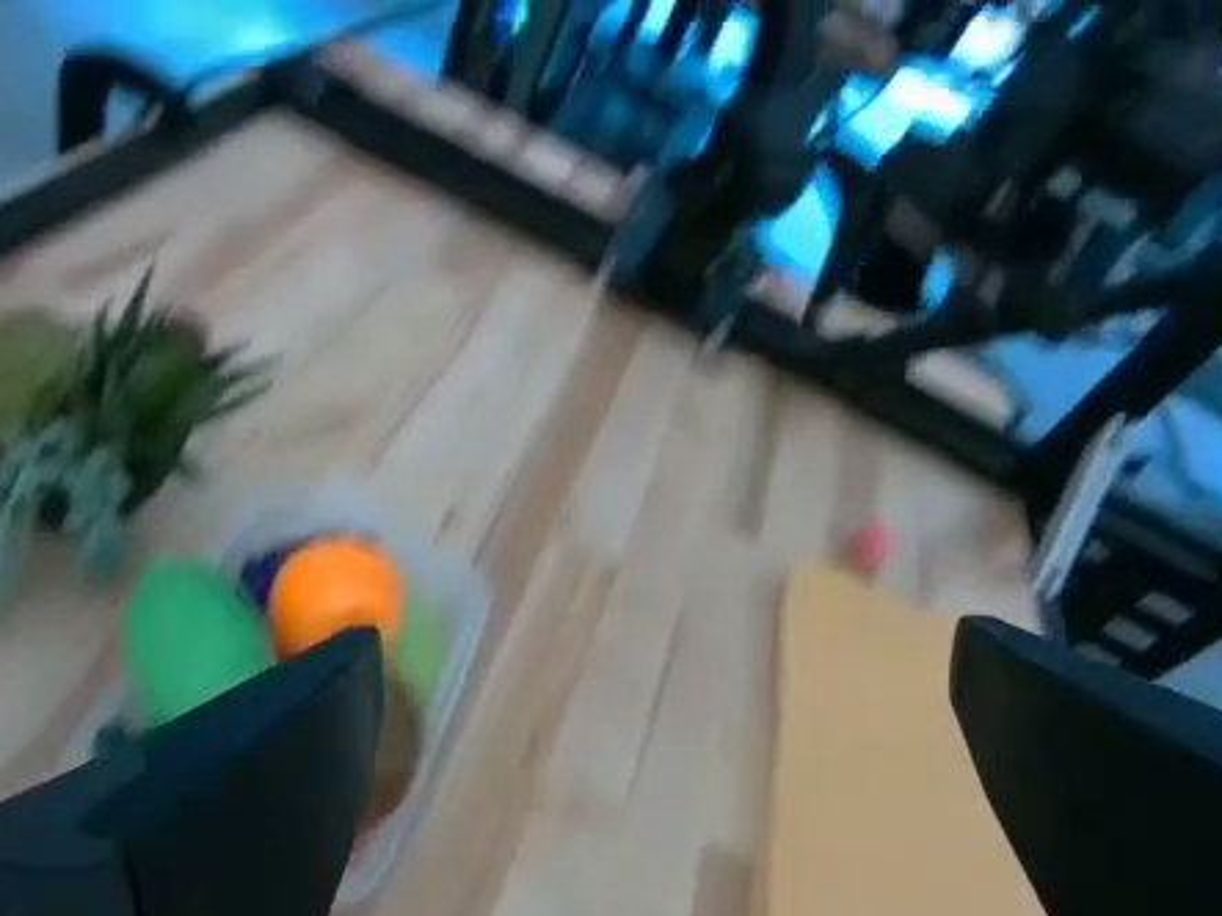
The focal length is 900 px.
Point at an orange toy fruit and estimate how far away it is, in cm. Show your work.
Location: (337, 583)
Opposite edges: (269, 602), (401, 588)
Span in pixels = √((401 − 269)² + (602 − 588)²) = 133 px
Physical span ≈ 5.2 cm
Depth = focal length × physical span ÷ span in pixels = 900 × 5.2 ÷ 133 = 35.2 cm
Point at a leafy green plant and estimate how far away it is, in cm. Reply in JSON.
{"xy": [73, 401], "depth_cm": 37.3}
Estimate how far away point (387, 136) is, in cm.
75.9
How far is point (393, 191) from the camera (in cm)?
73.0
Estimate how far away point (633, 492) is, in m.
0.597
